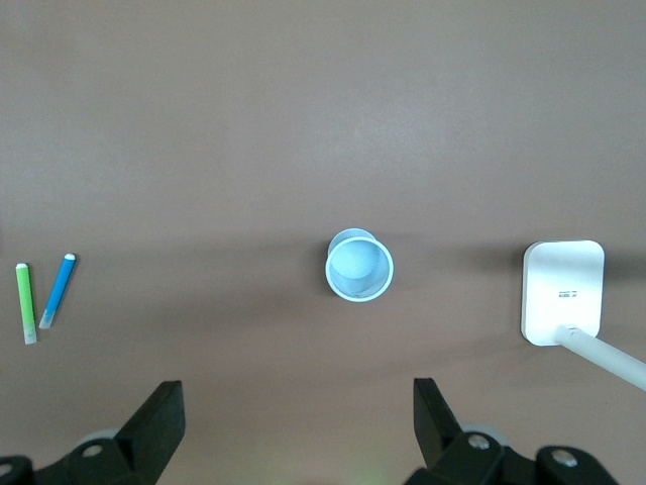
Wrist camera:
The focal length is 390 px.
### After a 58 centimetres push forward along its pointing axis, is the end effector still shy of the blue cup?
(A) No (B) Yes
A

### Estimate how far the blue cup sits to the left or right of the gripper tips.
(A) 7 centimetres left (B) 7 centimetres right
B

